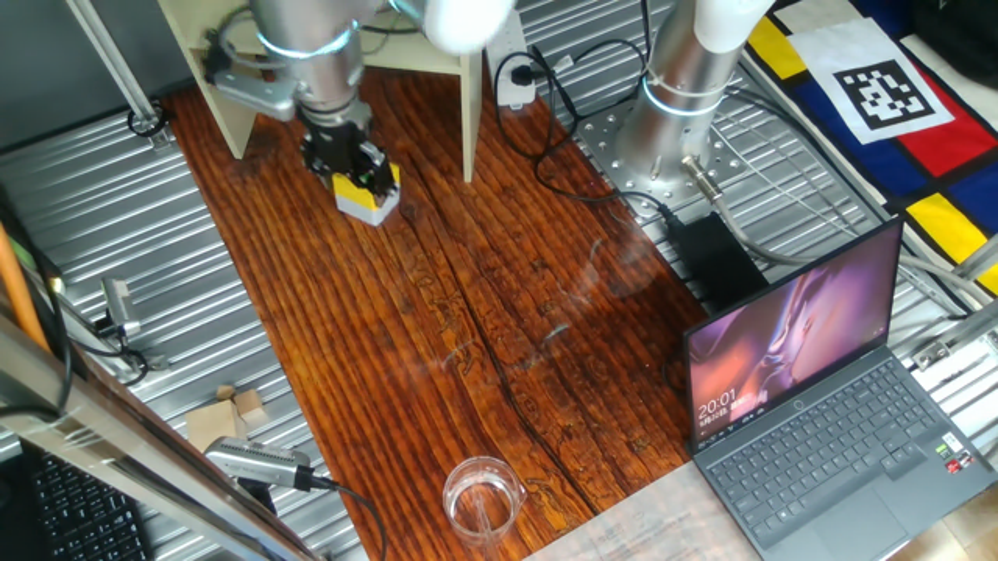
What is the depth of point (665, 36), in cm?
100.3
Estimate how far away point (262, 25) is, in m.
0.700
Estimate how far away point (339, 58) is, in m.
0.745
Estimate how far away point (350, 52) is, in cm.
75.4
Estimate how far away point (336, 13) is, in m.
0.699
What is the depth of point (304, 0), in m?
0.664
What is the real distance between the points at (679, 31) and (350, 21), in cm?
46.8
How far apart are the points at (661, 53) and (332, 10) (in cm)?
51.4
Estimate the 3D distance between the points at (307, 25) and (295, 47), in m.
0.032
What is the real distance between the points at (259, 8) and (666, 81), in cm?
59.5
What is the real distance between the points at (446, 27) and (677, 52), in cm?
45.3
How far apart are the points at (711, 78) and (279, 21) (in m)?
0.610
